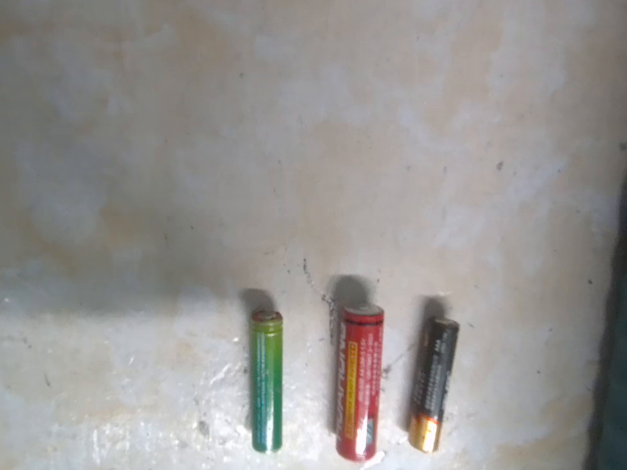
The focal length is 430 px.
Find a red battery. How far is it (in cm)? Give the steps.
Position in the image: (360, 348)
Edges: (354, 460), (362, 305)
Size in pixels = sqrt((362 - 354)^2 + (460 - 305)^2) = 155 px
Physical size ≈ 4.8 cm
Depth = focal length * physical size / size in pixels = 430 * 4.8 / 155 = 13.3 cm
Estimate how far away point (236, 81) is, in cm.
12.6
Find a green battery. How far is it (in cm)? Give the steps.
Position in the image: (266, 321)
Edges: (266, 310), (266, 451)
Size in pixels = 451 - 310 = 141 px
Physical size ≈ 4.4 cm
Depth = focal length * physical size / size in pixels = 430 * 4.4 / 141 = 13.4 cm
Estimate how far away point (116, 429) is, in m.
0.141
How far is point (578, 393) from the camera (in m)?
0.161
